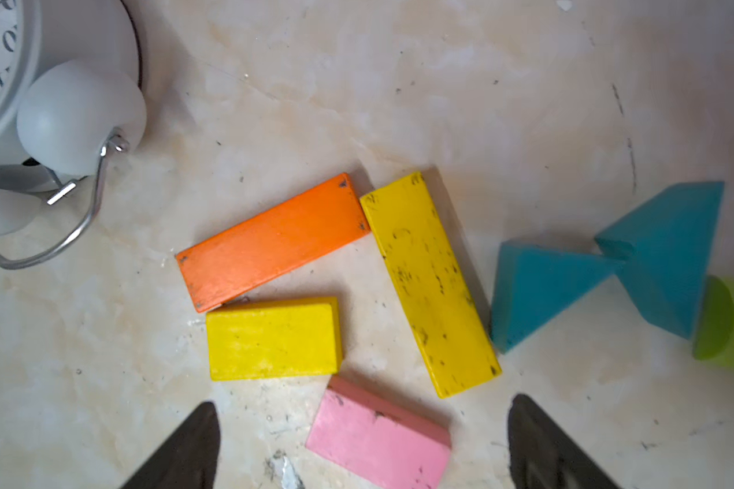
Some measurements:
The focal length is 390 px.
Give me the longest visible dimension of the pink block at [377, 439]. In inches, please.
Approximately 2.4 inches.
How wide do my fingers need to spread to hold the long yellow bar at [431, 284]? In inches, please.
Around 1.2 inches, I'd say.
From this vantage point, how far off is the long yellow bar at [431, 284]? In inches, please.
Somewhere near 6.7 inches.
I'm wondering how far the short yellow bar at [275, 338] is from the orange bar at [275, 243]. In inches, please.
My estimate is 1.6 inches.
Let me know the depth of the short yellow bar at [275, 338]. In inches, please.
7.0 inches, roughly.
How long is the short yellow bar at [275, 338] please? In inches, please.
About 2.5 inches.
